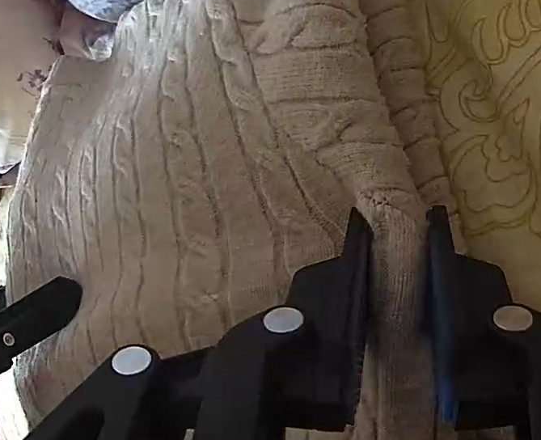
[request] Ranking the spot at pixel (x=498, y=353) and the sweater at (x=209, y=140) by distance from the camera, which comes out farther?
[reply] The sweater at (x=209, y=140).
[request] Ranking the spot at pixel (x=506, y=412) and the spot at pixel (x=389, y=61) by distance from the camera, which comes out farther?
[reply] The spot at pixel (x=389, y=61).
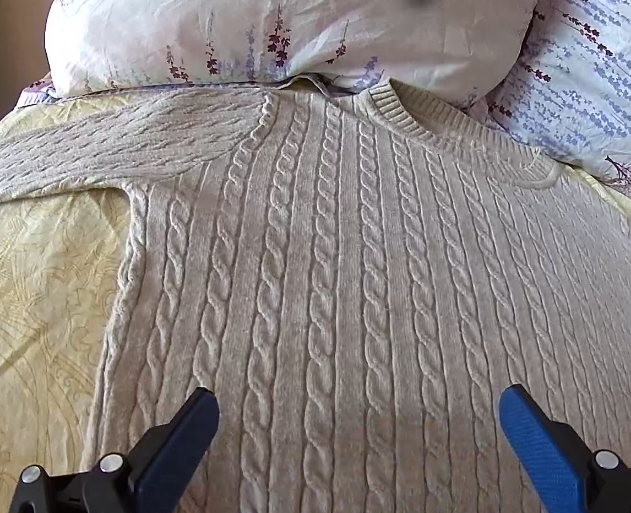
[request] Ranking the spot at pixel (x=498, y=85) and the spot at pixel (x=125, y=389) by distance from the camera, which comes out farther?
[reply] The spot at pixel (x=498, y=85).
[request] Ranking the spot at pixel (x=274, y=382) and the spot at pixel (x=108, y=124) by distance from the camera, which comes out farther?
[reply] The spot at pixel (x=108, y=124).
